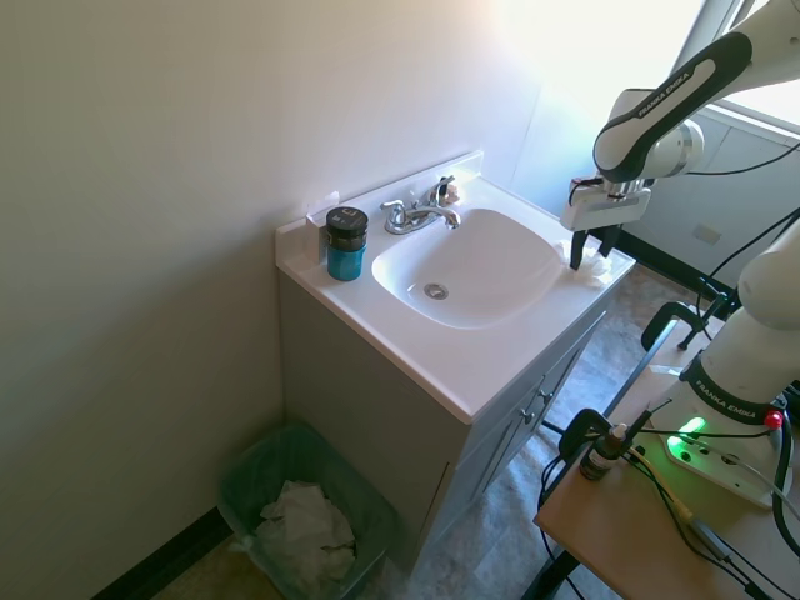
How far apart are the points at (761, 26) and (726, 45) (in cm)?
3.8
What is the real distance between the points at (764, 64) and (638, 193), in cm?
34.2
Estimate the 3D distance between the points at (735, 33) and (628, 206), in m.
0.379
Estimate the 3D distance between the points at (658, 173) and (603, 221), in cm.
17.7
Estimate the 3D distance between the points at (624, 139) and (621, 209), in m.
0.241
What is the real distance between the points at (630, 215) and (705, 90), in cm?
35.7
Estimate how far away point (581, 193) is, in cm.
89.5
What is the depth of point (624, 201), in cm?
94.5
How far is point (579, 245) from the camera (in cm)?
96.4
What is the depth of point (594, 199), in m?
0.900
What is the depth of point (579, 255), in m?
0.978
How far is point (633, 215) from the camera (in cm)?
97.5
